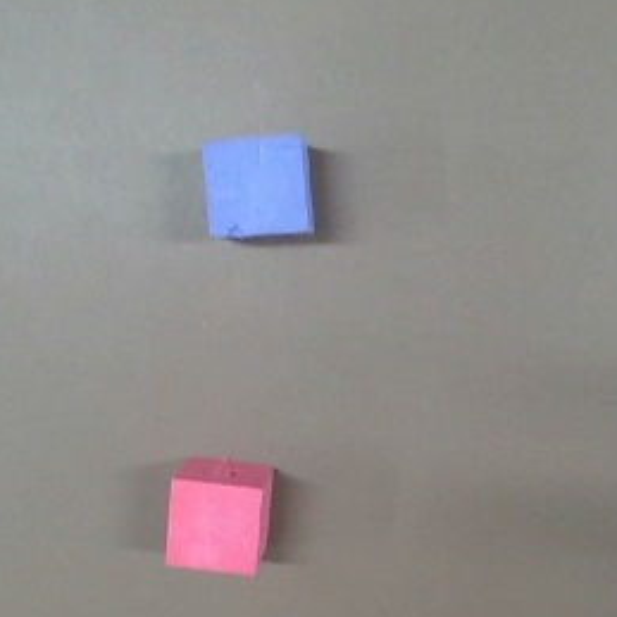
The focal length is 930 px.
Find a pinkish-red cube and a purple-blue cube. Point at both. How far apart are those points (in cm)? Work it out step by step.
Pinkish-red cube: pixel (222, 518), depth ≈ 59.8 cm
Purple-blue cube: pixel (258, 189), depth ≈ 56.8 cm
Gap in the image plane ≈ 20.8 cm
Depth gap = 59.8 − 56.8 = 3.0 cm
Straight-line distance = √(gap in the image plane² + depth gap²) = √(20.8² + 3.0²) = 21.0 cm
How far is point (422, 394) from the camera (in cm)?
63.8
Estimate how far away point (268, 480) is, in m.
0.621
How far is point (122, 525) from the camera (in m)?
0.658
